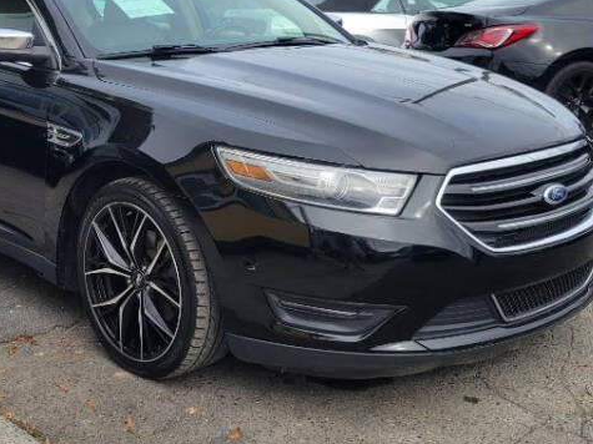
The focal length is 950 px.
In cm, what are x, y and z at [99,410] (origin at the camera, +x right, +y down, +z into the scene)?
(-71, 68, 336)

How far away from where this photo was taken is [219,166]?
125 inches

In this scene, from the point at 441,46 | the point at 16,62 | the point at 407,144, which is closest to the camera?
the point at 407,144

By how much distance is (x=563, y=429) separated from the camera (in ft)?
10.9

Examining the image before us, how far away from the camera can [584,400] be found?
3531 millimetres

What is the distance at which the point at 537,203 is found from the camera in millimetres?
3352

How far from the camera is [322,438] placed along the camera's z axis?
3.22 meters

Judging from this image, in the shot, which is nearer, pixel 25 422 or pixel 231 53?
pixel 25 422

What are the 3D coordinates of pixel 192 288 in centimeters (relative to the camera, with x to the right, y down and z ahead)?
(-36, 23, 327)

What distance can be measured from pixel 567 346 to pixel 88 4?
8.11 ft

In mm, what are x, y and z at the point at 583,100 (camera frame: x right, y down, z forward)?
(2330, -1003, 8001)

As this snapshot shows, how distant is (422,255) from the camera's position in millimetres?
3049

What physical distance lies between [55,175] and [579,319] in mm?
2321

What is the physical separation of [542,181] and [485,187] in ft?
0.98

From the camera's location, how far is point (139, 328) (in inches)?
139

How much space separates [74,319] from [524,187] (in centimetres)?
204

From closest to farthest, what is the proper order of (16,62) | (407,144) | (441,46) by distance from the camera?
(407,144) → (16,62) → (441,46)

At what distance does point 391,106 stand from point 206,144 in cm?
68

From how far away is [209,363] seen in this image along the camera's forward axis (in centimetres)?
344

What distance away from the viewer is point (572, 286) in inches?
142

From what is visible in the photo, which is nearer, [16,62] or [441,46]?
[16,62]

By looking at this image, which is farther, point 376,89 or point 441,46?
point 441,46

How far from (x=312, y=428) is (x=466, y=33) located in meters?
5.44
